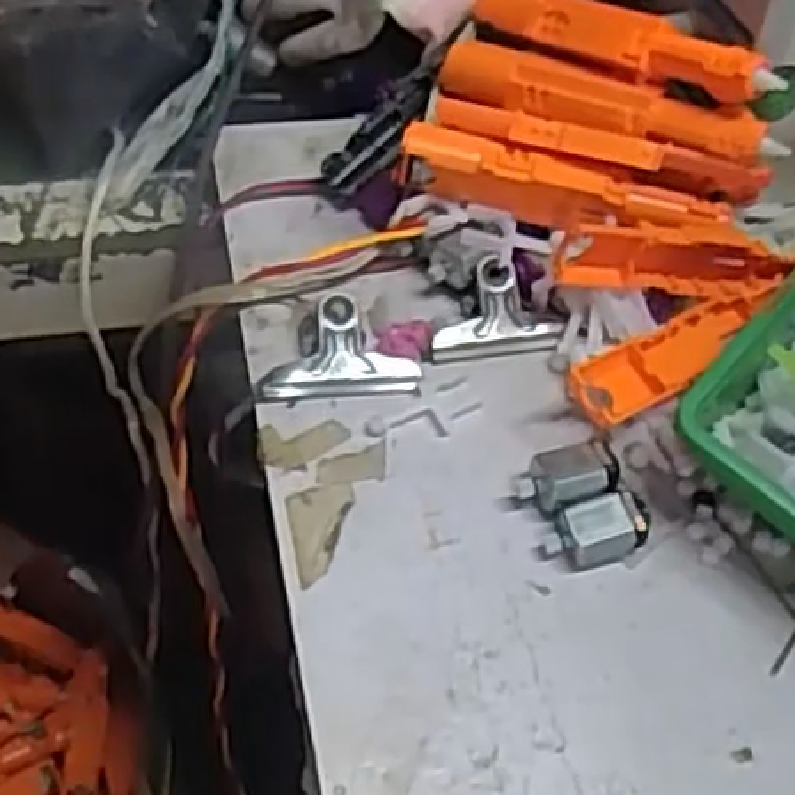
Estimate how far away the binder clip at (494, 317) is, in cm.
43.4
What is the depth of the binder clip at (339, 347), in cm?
41.7
